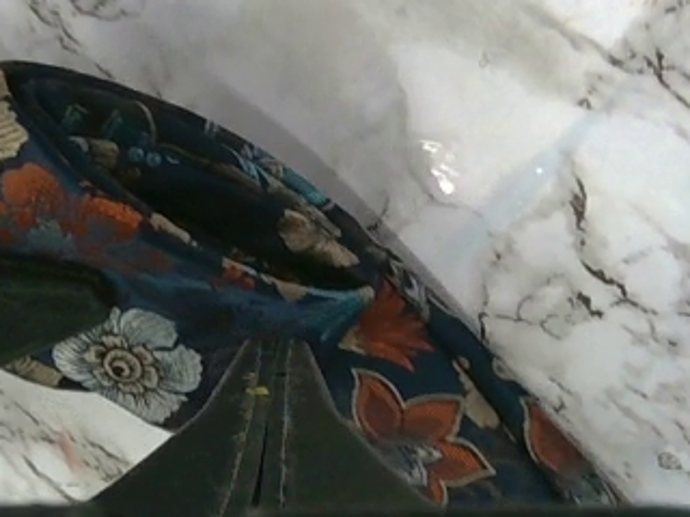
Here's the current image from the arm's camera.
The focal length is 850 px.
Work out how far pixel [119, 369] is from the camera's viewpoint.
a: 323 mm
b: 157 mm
b
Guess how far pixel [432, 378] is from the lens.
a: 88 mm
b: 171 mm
b
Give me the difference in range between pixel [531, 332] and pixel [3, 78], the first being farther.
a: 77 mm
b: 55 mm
b
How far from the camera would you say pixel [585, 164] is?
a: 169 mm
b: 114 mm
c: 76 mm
a
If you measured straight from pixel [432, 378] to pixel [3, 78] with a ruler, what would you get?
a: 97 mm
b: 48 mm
a
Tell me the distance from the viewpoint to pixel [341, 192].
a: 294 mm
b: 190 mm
b
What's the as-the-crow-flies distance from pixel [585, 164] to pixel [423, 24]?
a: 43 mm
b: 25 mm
a
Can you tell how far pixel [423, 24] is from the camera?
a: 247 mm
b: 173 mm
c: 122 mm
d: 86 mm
b
